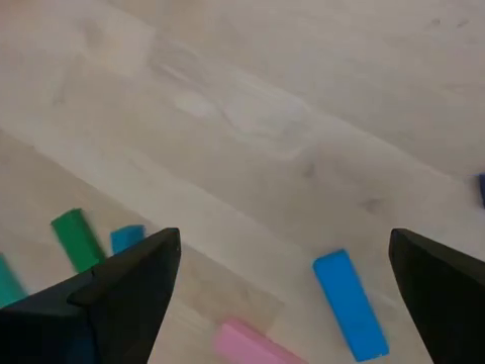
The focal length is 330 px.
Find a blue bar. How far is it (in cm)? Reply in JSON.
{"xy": [349, 304], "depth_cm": 22.5}
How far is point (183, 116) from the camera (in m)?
0.255
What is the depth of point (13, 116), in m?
0.293
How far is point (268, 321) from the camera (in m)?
0.257
